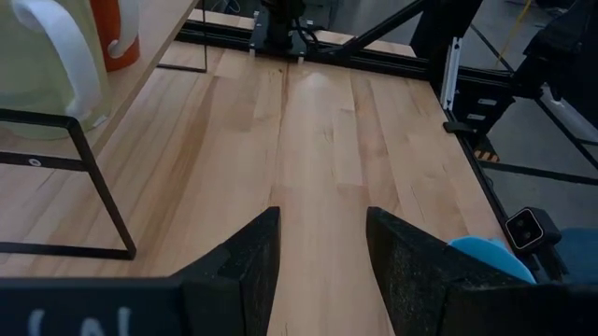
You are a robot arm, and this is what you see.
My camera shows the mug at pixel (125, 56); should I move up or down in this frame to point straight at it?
Up, in the image.
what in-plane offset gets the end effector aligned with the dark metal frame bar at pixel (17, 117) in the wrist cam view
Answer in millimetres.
Move the gripper 196 mm left and 22 mm up.
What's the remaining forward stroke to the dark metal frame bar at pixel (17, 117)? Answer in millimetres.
About 99 mm, forward only.
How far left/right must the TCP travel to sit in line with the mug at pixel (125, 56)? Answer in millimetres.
I'd say 186 mm left.
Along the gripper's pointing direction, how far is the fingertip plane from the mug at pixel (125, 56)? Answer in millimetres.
Roughly 224 mm ahead of the tips.
